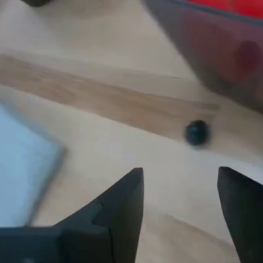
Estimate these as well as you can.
### Is the tiny dark berry near (196,132)'s width bigger than 40 mm?
No

### Quick one: depth of the tiny dark berry near (196,132) in mm?
~151 mm

